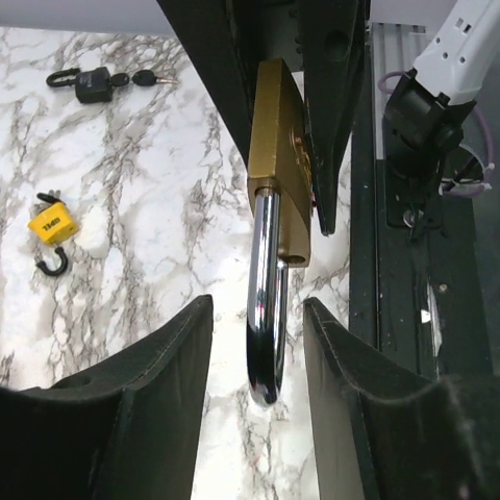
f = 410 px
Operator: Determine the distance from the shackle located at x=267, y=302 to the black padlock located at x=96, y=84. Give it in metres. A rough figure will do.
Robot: Estimated: 0.62 m.
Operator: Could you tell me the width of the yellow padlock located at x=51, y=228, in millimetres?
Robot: Roughly 47 mm.
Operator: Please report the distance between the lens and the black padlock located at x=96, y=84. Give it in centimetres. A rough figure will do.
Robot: It's 61 cm away.
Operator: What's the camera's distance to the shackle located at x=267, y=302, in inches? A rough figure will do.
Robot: 5 in or so.
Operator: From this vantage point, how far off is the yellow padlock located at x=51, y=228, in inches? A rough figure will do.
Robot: I'd say 20 in.
